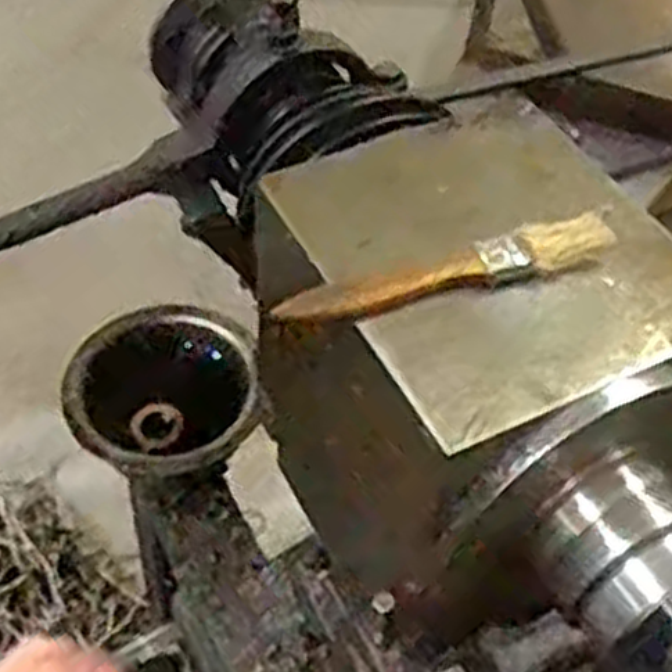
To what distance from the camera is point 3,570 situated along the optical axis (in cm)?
135.0

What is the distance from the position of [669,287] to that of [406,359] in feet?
0.41

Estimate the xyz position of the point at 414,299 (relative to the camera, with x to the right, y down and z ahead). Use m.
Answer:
(0.033, -0.016, 0.448)

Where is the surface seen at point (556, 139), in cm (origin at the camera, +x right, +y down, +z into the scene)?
(10.9, -9.7, 51.8)

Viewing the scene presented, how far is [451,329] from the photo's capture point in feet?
1.44

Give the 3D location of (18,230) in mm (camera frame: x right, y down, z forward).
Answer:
(-177, -59, 595)

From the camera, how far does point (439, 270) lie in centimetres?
45.0

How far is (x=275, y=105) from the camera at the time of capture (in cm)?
62.7

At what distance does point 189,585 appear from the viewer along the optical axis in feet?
2.38

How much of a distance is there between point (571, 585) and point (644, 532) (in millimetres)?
36

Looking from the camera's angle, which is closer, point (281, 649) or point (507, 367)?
point (507, 367)

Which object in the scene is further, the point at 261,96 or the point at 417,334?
the point at 261,96

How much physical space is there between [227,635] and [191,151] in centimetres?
30.8

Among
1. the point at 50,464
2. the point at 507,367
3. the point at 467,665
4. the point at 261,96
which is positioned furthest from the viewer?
the point at 50,464

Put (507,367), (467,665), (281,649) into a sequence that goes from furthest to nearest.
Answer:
(281,649)
(467,665)
(507,367)

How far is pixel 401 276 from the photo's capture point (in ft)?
1.47

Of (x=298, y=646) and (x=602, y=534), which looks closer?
(x=602, y=534)

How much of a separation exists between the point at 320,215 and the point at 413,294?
0.237 ft

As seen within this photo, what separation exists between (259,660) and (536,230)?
13.86 inches

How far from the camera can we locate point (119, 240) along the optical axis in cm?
171.5

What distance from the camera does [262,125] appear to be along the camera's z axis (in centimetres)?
62.5

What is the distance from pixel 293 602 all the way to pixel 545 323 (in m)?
0.33

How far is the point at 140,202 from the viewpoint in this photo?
5.529ft
